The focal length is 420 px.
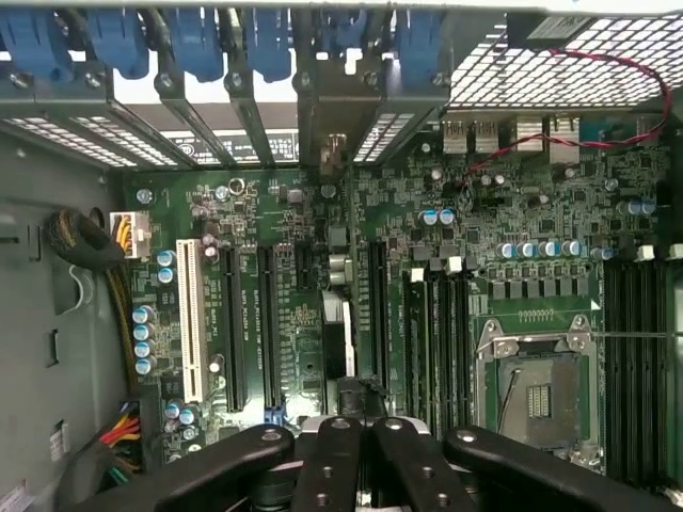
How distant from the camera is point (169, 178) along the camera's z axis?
229 millimetres

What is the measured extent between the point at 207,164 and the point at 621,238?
245 millimetres

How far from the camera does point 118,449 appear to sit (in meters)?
0.198

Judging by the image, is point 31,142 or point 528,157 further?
point 528,157

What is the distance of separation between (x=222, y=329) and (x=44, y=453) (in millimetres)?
94

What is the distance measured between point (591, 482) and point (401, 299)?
0.162 meters

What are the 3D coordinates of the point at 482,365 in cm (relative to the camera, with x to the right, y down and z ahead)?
(8.4, 6.1, 24.6)

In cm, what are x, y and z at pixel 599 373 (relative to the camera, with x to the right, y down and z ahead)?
(15.8, 6.9, 25.3)

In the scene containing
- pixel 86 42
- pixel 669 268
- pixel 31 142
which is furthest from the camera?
pixel 669 268

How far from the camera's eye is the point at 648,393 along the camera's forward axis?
0.255m

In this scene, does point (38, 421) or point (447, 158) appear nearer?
point (38, 421)

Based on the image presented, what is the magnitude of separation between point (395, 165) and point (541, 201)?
8.5cm

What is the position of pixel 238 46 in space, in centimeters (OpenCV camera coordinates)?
(-2.9, -6.2, 12.0)

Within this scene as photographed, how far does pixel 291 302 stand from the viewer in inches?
9.31

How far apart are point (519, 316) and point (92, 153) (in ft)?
0.779

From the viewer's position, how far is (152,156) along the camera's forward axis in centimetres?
19.5

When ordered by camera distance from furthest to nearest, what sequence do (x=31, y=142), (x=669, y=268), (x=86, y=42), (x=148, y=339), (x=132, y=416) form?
1. (x=669, y=268)
2. (x=148, y=339)
3. (x=132, y=416)
4. (x=31, y=142)
5. (x=86, y=42)

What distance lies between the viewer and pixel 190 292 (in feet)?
0.726

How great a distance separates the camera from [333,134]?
168 millimetres

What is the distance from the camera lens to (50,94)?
120 mm

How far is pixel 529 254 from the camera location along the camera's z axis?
0.787ft

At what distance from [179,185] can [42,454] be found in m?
0.138

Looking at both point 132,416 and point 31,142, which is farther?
point 132,416
